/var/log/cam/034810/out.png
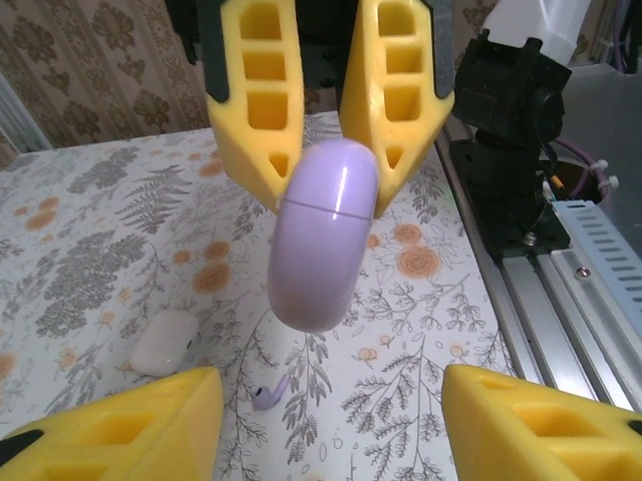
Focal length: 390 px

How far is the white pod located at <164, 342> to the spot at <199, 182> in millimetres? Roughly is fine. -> 266 millimetres.
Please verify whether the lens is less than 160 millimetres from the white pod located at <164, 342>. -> Nope.
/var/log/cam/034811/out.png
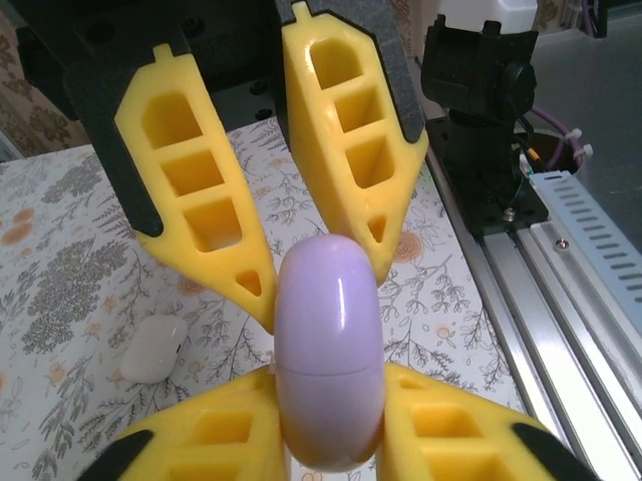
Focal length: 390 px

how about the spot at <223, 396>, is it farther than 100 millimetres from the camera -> Nope.
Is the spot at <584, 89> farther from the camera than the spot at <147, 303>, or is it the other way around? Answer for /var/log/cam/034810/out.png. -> The spot at <584, 89>.
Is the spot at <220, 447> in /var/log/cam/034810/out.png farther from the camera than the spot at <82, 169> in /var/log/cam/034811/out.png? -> Nope.
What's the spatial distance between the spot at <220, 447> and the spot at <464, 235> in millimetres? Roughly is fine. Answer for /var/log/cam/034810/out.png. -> 281 millimetres.
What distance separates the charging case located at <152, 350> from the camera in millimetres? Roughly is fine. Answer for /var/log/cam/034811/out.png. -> 335 millimetres.
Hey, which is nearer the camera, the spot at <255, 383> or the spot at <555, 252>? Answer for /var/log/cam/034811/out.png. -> The spot at <255, 383>.
